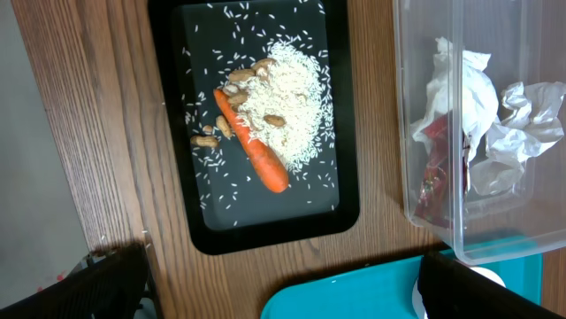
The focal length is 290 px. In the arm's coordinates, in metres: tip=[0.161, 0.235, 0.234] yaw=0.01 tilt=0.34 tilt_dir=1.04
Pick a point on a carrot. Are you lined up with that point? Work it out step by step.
Carrot: at (252, 151)
Going straight down, the gripper lands at: (245, 156)
Offset right in the image: about 0.007 m
Offset up in the image: about 0.008 m
Image right, in the arm's axes = (cos(yaw), sin(yaw)) = (cos(0.01), sin(0.01)) = (1.000, 0.010)
Image up, in the arm's axes = (-sin(yaw), cos(yaw)) = (-0.010, 1.000)
Move = offset right * image right + offset up * image up = 0.007 * (1.000, 0.010) + 0.008 * (-0.010, 1.000) = (0.007, 0.008) m
Goal = tip + move = (0.161, 0.235) + (0.007, 0.008) = (0.168, 0.243) m
Length of the move = sqrt(0.007^2 + 0.008^2) = 0.011 m
Lined up (within 0.02 m)? 0.011 < 0.02, so yes
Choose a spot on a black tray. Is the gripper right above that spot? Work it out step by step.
Black tray: at (344, 177)
Going straight down, the gripper lands at: (245, 156)
Offset right in the image: about 0.120 m
Offset up in the image: about -0.028 m
Image right, in the arm's axes = (cos(yaw), sin(yaw)) = (cos(0.01), sin(0.01)) = (1.000, 0.010)
Image up, in the arm's axes = (-sin(yaw), cos(yaw)) = (-0.010, 1.000)
Move = offset right * image right + offset up * image up = 0.120 * (1.000, 0.010) + (-0.028) * (-0.010, 1.000) = (0.120, -0.027) m
Goal = tip + move = (0.161, 0.235) + (0.120, -0.027) = (0.281, 0.208) m
Length of the move = sqrt(0.120^2 + (-0.027)^2) = 0.123 m
Lined up (within 0.02 m)? 0.123 >= 0.02, so no
